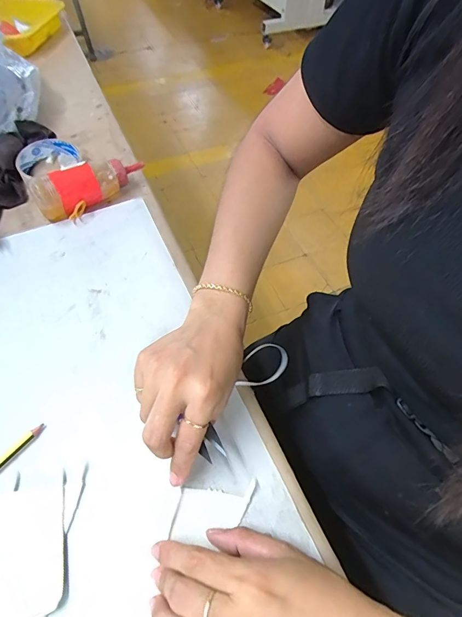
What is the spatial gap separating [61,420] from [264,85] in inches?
95.58

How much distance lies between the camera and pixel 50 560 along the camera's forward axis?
0.271 meters

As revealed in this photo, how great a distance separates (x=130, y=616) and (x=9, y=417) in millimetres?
186

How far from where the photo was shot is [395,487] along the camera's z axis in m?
0.317

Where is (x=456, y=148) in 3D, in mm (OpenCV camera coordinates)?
(109, -78, 184)

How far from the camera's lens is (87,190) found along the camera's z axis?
459mm

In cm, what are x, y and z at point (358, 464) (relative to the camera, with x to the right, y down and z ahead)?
(11.3, 13.9, 33.6)

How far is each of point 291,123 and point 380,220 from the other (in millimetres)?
167

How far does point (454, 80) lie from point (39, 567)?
1.262ft

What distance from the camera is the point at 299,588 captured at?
0.227m

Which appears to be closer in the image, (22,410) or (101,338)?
(22,410)

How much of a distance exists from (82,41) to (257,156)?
8.031 ft

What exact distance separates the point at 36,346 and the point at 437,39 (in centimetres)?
38.4

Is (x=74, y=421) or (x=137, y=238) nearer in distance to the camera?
(x=74, y=421)

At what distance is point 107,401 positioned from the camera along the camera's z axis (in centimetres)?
33.5

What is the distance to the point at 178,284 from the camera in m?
0.426

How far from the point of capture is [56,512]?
289 mm

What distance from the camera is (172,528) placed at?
288 mm

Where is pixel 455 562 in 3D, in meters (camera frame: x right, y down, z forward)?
(0.200, 0.226, 0.337)

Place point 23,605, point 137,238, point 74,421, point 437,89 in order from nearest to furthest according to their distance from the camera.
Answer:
point 437,89
point 23,605
point 74,421
point 137,238

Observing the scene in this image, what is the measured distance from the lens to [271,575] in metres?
0.229

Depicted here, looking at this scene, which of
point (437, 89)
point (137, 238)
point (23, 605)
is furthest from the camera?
point (137, 238)

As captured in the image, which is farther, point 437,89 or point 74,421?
point 74,421
